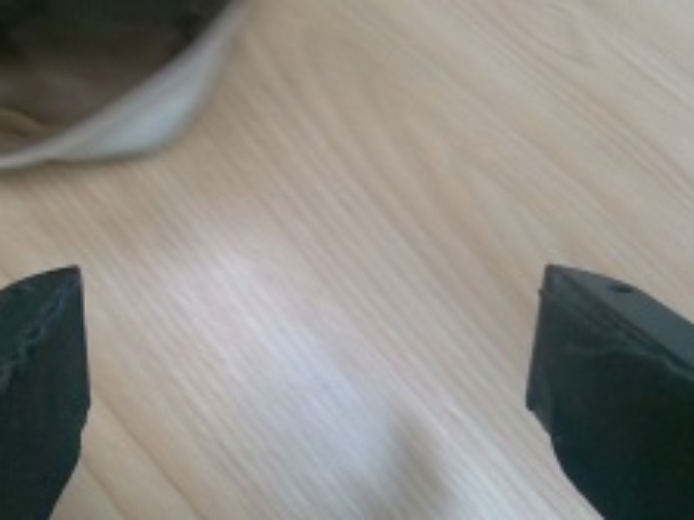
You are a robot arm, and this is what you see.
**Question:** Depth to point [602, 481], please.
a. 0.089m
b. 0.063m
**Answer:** a

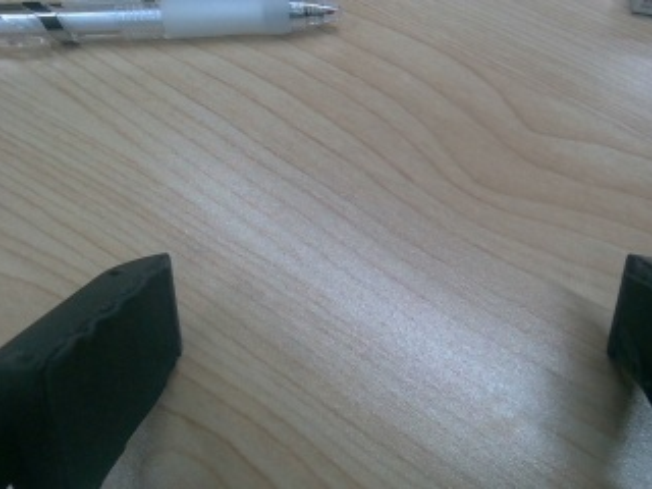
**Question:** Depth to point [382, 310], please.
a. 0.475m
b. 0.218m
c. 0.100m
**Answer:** c

